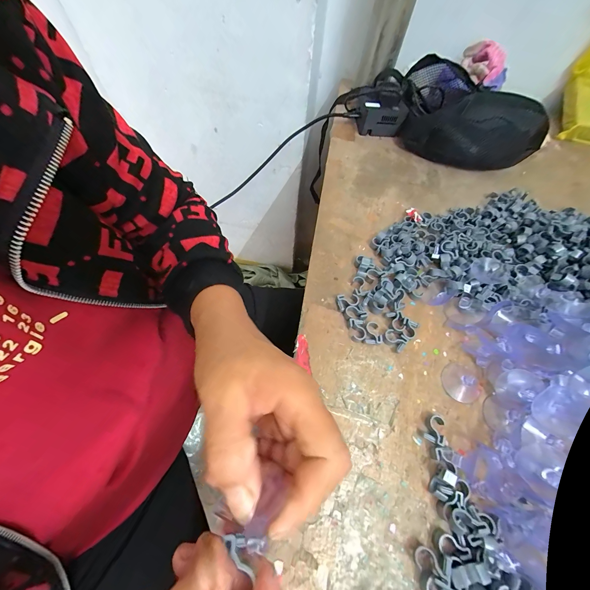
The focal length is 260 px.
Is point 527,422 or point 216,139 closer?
point 527,422

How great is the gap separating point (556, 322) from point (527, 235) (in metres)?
0.14

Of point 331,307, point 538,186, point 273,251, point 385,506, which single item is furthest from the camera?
point 273,251

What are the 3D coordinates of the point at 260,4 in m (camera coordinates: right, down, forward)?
(-0.055, -0.459, 0.412)

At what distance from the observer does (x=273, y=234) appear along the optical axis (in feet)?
3.08

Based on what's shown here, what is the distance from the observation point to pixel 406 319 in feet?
0.97

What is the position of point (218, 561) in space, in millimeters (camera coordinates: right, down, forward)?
(-29, 101, 99)

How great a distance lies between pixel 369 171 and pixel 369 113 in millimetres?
119

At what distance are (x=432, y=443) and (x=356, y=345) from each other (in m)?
0.11

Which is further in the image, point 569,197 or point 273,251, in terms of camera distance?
point 273,251

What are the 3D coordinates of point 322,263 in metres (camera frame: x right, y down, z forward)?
(0.036, -0.041, 0.339)

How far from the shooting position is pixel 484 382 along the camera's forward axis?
277 millimetres

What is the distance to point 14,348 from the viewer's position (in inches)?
5.86

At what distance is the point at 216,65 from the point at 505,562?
768 millimetres

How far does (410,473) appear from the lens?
0.23m

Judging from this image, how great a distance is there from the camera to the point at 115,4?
44.4 cm

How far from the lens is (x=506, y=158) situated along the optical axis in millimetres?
432

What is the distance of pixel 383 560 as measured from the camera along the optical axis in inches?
8.13

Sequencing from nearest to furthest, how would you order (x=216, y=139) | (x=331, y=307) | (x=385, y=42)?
(x=331, y=307) < (x=385, y=42) < (x=216, y=139)

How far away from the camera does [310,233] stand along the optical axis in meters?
1.01

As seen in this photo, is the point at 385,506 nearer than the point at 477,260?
Yes

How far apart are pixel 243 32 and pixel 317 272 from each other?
1.490ft

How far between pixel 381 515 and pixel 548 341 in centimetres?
23.3
